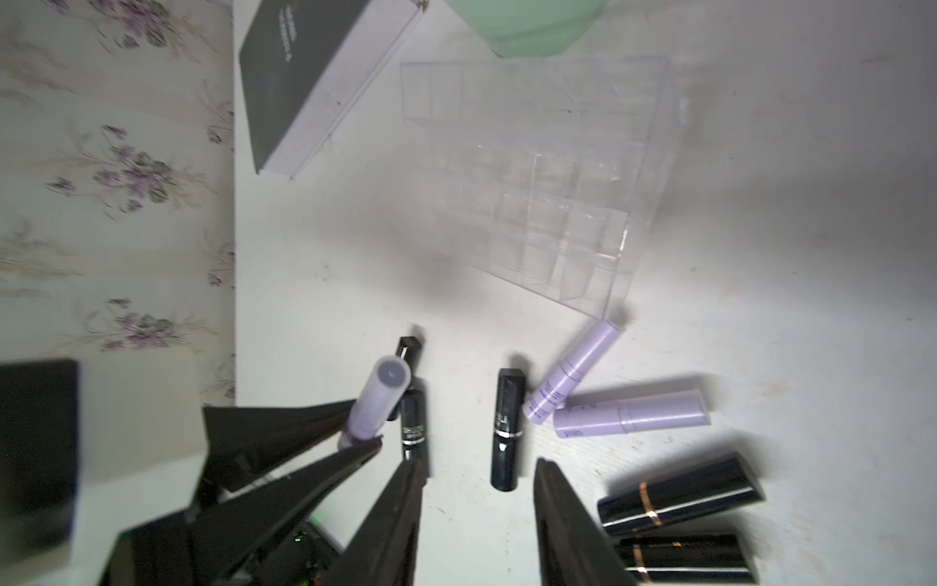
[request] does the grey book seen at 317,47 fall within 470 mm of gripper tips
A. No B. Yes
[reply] B. Yes
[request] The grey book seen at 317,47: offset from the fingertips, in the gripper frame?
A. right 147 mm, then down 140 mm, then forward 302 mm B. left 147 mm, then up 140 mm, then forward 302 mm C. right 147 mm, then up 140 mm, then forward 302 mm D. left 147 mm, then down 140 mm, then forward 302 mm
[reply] B. left 147 mm, then up 140 mm, then forward 302 mm
